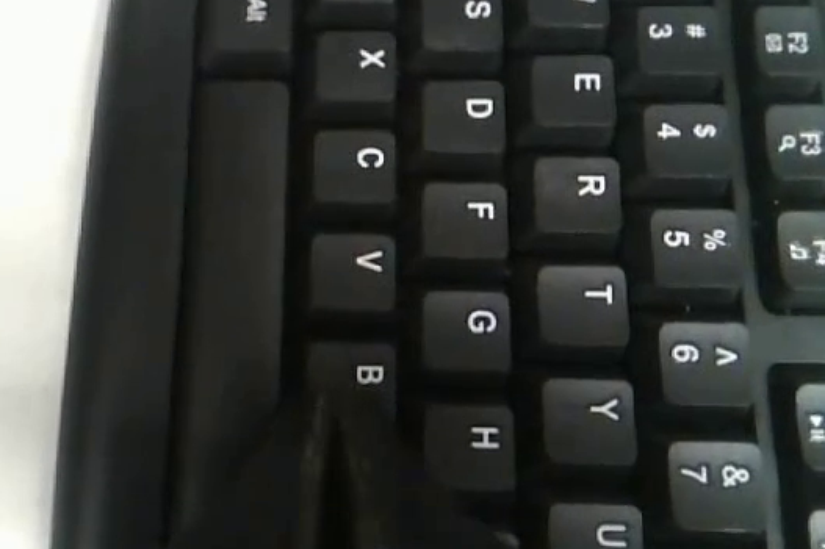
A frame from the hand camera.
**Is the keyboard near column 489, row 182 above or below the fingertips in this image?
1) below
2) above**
2

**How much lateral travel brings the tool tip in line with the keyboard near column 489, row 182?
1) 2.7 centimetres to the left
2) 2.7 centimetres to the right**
2

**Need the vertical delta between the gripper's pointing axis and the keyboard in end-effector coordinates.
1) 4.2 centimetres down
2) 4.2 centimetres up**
2

